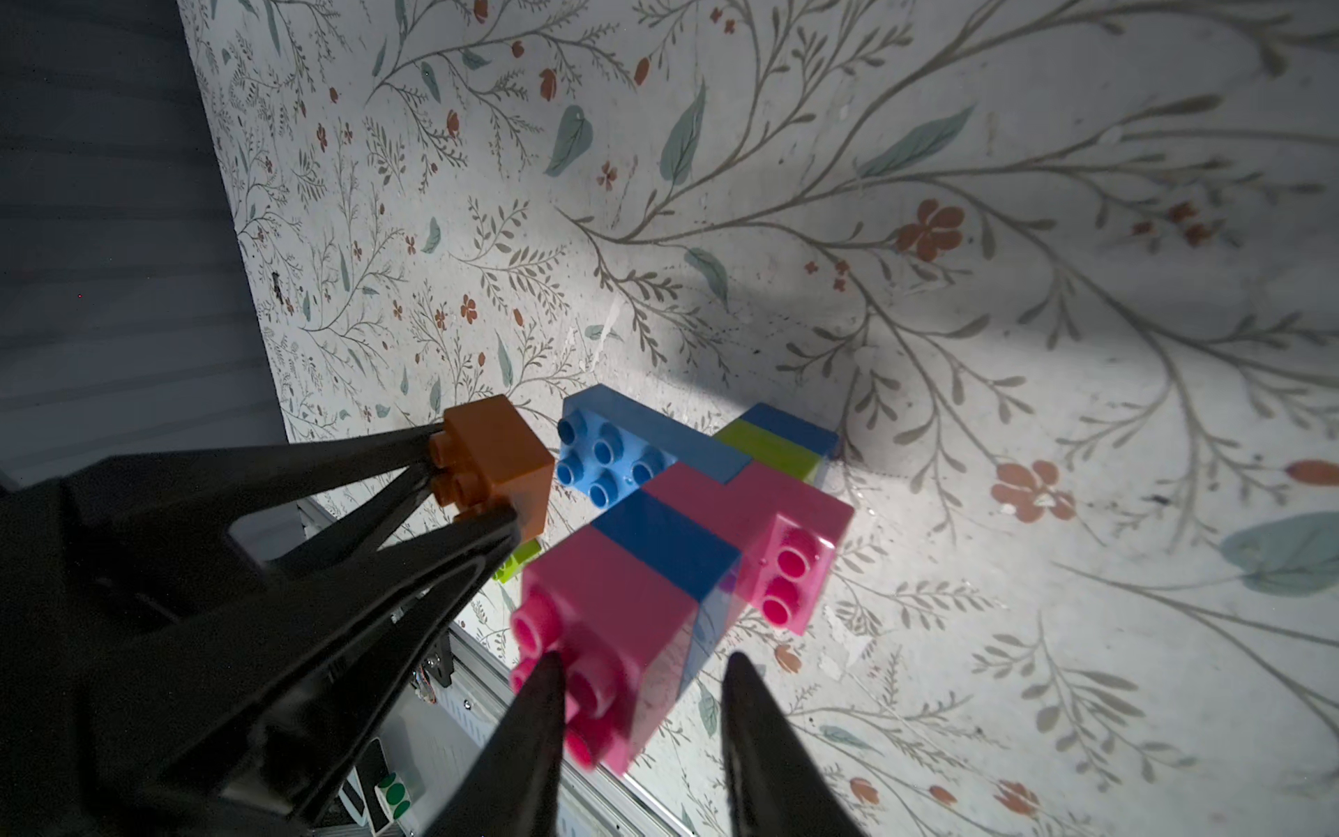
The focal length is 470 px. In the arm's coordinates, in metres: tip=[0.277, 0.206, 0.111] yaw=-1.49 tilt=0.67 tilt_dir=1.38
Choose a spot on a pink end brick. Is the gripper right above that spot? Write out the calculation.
Pink end brick: pixel (764, 513)
Spot straight below the gripper: (653, 677)
Offset right in the picture: about 0.002 m
Offset up in the picture: about 0.017 m
Picture right, in the arm's axes = (cos(yaw), sin(yaw)) = (cos(-1.49), sin(-1.49)) = (0.081, -0.997)
Picture up, in the arm's axes = (-sin(yaw), cos(yaw)) = (0.997, 0.081)
Move = offset right * picture right + offset up * picture up = 0.002 * (0.081, -0.997) + 0.017 * (0.997, 0.081) = (0.017, -0.001) m
New position = tip + move = (0.277, 0.206) + (0.017, -0.001) = (0.294, 0.205) m
Length of the move = sqrt(0.017^2 + (-0.001)^2) = 0.017 m
Lined up (within 0.02 m)? 0.017 < 0.02, so yes
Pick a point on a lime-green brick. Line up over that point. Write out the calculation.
Lime-green brick: pixel (750, 440)
Spot straight below the gripper: (653, 677)
Offset right in the picture: about -0.017 m, ignoring height (the point only appears right of the landing spot because of the viewpoint)
Offset up in the picture: about 0.021 m
Picture right, in the arm's axes = (cos(yaw), sin(yaw)) = (cos(-1.49), sin(-1.49)) = (0.081, -0.997)
Picture up, in the arm's axes = (-sin(yaw), cos(yaw)) = (0.997, 0.081)
Move = offset right * picture right + offset up * picture up = -0.017 * (0.081, -0.997) + 0.021 * (0.997, 0.081) = (0.020, 0.019) m
New position = tip + move = (0.277, 0.206) + (0.020, 0.019) = (0.297, 0.225) m
Length of the move = sqrt(0.020^2 + 0.019^2) = 0.028 m
Lined up to begin with (within 0.02 m)? 0.028 >= 0.02, so no
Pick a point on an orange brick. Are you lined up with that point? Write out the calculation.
Orange brick: pixel (495, 460)
Spot straight below the gripper: (653, 677)
Offset right in the picture: about -0.059 m
Offset up in the picture: about 0.027 m
Picture right, in the arm's axes = (cos(yaw), sin(yaw)) = (cos(-1.49), sin(-1.49)) = (0.081, -0.997)
Picture up, in the arm's axes = (-sin(yaw), cos(yaw)) = (0.997, 0.081)
Move = offset right * picture right + offset up * picture up = -0.059 * (0.081, -0.997) + 0.027 * (0.997, 0.081) = (0.022, 0.061) m
New position = tip + move = (0.277, 0.206) + (0.022, 0.061) = (0.299, 0.267) m
Length of the move = sqrt(0.022^2 + 0.061^2) = 0.065 m
Lined up (within 0.02 m)? 0.065 >= 0.02, so no
